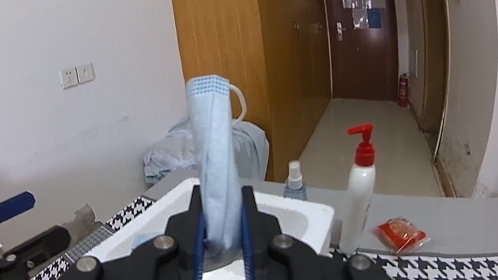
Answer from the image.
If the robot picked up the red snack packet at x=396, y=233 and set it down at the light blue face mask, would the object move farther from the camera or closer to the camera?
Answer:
closer
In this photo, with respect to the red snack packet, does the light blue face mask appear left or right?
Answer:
left
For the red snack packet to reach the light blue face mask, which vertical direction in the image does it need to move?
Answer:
up
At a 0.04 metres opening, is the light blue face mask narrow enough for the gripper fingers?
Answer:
yep
